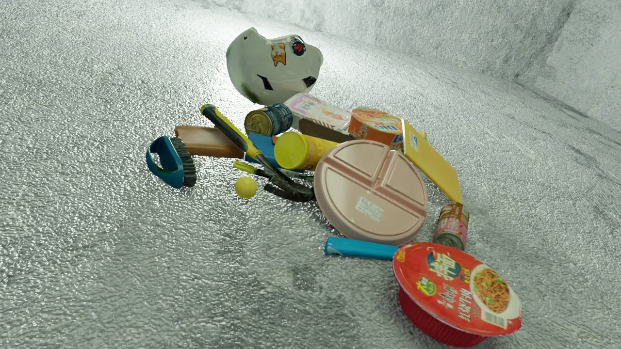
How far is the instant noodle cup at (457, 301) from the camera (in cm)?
65.4
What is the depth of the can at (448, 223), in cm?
85.6
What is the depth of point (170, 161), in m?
0.764
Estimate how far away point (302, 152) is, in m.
0.869
